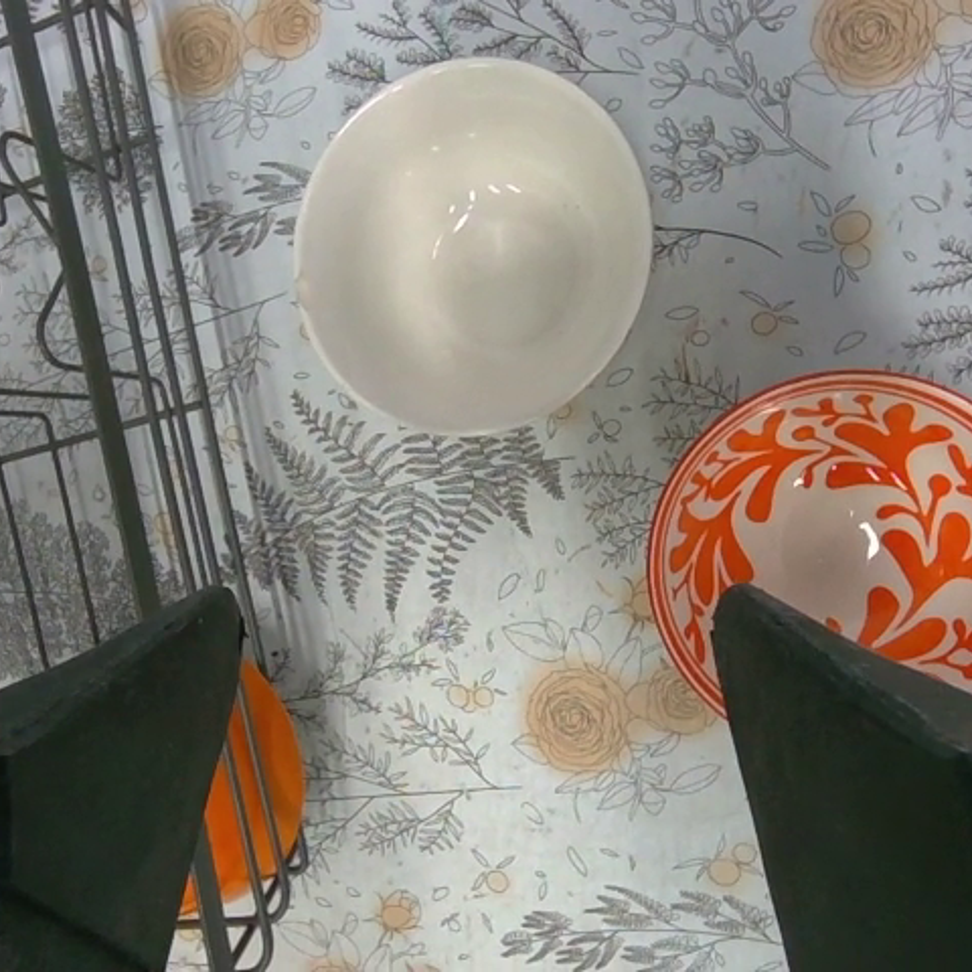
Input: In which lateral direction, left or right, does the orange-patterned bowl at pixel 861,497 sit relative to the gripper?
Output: right
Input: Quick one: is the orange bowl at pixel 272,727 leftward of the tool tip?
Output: yes
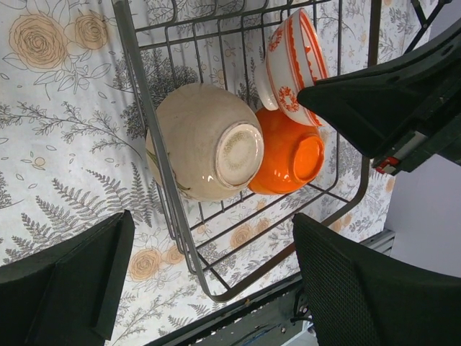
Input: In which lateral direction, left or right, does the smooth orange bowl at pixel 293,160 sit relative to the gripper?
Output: right
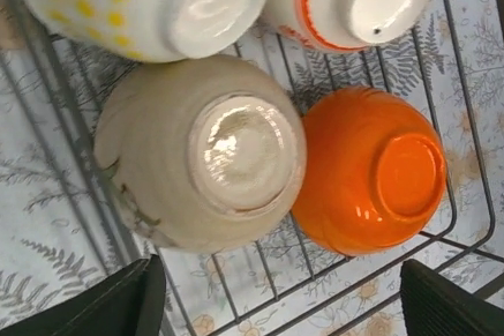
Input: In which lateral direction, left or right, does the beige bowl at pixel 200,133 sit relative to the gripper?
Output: left
